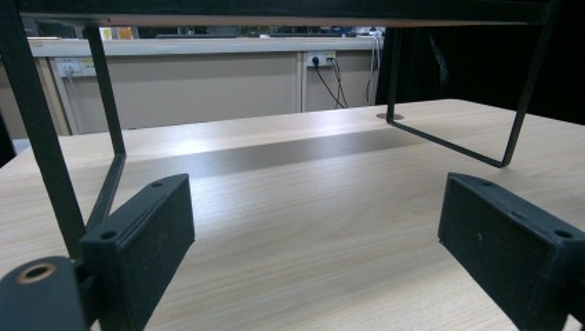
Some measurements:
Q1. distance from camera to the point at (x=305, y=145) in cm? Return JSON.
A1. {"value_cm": 32.4}

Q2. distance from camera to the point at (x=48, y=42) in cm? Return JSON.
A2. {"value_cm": 106.9}

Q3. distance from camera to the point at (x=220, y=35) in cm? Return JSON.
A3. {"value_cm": 154.6}

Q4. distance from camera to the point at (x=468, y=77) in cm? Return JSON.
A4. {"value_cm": 118.2}

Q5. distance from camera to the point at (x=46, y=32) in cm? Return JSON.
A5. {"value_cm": 142.0}

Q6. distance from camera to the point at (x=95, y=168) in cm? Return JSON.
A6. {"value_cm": 27.6}

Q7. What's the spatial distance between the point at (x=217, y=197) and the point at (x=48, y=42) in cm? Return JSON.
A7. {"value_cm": 126.7}

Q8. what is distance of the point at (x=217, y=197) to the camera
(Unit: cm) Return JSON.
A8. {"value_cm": 22.1}

